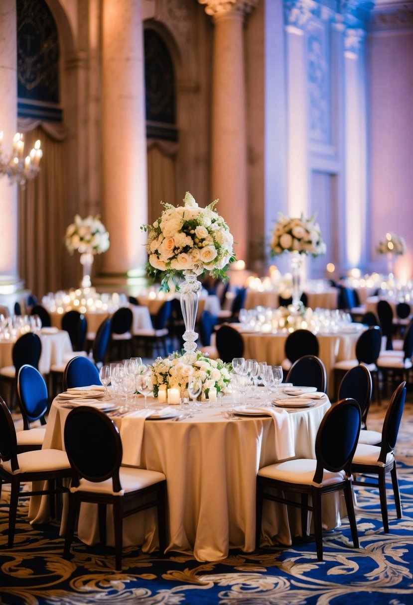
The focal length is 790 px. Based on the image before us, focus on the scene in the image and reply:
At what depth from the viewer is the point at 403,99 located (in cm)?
1800

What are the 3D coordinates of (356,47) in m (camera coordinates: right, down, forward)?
(3.39, -5.78, 17.77)

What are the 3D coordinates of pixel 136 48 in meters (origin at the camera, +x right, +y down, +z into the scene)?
(-1.11, -4.05, 12.52)

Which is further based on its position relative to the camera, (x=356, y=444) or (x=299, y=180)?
(x=299, y=180)

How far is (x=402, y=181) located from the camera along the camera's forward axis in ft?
59.5

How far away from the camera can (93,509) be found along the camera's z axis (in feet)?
14.0

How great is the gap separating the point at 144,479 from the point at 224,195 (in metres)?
11.4

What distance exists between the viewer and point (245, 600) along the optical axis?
138 inches

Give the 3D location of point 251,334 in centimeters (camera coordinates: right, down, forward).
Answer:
(46, 32, 805)

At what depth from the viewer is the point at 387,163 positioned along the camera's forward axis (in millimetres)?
18234

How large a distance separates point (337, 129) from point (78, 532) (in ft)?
48.0

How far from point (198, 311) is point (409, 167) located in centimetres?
829

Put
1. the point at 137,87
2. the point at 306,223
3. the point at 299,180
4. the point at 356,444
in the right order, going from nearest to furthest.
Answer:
the point at 356,444 < the point at 306,223 < the point at 137,87 < the point at 299,180

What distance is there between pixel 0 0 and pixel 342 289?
22.4 feet

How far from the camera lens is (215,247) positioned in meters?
4.63

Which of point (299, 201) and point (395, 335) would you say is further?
point (299, 201)

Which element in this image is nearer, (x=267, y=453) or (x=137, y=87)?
(x=267, y=453)

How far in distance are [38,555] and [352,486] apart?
6.91 feet

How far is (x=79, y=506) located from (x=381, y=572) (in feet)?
5.28

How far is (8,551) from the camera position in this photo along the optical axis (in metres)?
4.14

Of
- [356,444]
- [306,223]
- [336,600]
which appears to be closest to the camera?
[336,600]

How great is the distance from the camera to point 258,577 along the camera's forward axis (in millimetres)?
3764

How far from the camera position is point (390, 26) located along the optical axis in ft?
58.9
